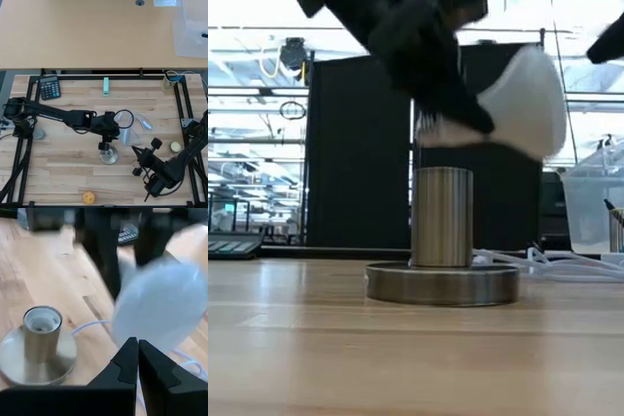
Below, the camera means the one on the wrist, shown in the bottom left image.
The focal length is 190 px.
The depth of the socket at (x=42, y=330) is 23.1 cm.
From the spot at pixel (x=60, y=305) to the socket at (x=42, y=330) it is 12.3 cm.
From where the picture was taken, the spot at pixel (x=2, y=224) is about 47.4 cm away.
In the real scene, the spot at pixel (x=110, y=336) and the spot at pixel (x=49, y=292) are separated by 14.2 cm, point to point.
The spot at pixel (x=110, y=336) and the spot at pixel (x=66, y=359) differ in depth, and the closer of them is the spot at pixel (x=66, y=359).
